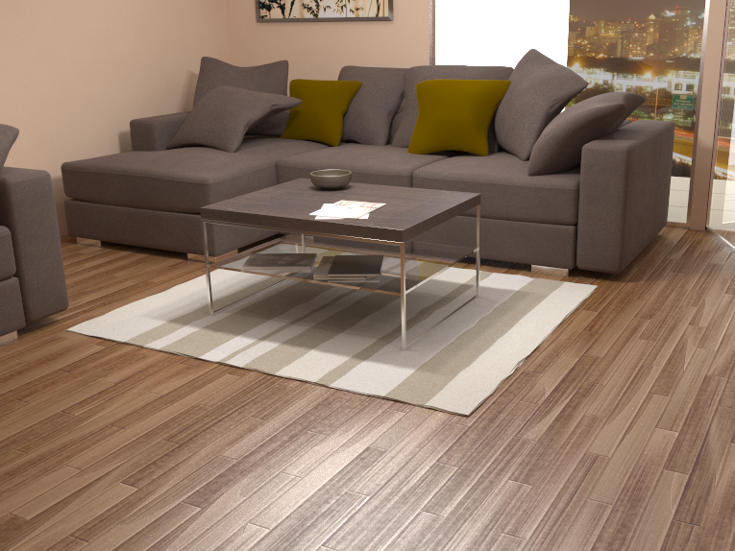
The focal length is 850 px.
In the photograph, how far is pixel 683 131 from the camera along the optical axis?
5.68 m

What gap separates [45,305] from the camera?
4.18m

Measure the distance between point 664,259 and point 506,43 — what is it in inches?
80.7

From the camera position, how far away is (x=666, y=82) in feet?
18.5

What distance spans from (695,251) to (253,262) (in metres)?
2.81

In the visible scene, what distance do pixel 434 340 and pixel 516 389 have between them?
0.62 meters

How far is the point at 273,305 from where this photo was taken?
4440mm

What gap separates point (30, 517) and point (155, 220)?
117 inches

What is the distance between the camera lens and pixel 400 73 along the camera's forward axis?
20.2ft

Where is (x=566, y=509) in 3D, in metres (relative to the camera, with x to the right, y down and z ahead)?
(0.60, 0.71, 2.54)

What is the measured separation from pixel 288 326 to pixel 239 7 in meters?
3.97

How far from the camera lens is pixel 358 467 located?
9.26ft

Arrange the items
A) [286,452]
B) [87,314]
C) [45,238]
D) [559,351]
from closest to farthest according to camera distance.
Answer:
[286,452] → [559,351] → [45,238] → [87,314]

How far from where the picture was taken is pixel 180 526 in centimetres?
253

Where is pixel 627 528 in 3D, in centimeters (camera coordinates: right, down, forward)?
(75, 73, 243)

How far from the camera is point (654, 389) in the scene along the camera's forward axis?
3333 millimetres

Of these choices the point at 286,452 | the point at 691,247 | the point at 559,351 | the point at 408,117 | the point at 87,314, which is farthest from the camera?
the point at 408,117

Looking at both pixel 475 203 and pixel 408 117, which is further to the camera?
pixel 408 117

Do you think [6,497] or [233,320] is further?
[233,320]

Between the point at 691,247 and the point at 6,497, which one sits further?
the point at 691,247

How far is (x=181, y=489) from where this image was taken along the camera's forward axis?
2733 mm

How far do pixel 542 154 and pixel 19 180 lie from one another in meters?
2.69

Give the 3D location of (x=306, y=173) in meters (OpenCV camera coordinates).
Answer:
(-0.39, -0.65, 5.48)
